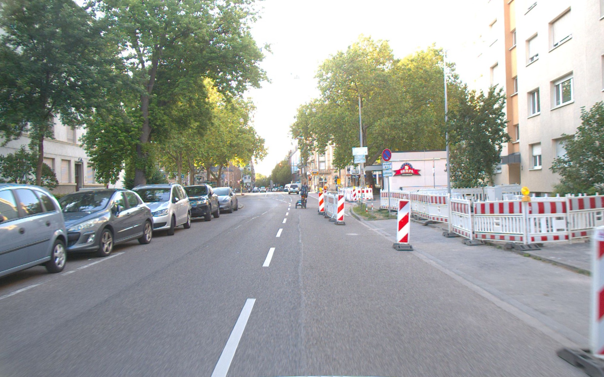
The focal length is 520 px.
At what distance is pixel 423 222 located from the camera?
2009 centimetres

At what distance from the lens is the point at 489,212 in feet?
41.9

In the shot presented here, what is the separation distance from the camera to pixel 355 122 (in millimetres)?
58251

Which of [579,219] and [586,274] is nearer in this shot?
[586,274]

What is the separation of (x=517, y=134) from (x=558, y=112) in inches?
283

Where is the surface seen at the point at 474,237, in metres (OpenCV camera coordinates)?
(4.48, 1.22, 13.43)

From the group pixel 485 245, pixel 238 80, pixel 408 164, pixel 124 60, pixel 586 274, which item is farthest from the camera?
pixel 408 164

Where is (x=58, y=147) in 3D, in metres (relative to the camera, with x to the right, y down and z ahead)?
(-17.99, -2.93, 38.48)

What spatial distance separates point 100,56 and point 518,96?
2280 cm

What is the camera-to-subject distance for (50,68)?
1759cm

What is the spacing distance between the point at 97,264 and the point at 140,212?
12.1ft

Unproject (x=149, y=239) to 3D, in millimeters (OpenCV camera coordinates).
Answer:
(-4258, 1356, 14508)

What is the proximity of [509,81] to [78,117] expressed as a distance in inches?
1000

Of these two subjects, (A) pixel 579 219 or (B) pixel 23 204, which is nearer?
(B) pixel 23 204

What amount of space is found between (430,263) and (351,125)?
1885 inches

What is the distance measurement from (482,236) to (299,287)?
7.06m

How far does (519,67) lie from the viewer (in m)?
29.7

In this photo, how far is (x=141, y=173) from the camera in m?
30.9

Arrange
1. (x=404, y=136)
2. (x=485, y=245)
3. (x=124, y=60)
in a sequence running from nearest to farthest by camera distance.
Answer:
(x=485, y=245) < (x=124, y=60) < (x=404, y=136)

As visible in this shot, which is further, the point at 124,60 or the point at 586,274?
the point at 124,60

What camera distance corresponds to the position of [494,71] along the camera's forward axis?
34.9 meters

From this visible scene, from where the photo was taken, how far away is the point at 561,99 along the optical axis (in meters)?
24.9

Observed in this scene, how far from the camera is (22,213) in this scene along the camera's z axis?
338 inches
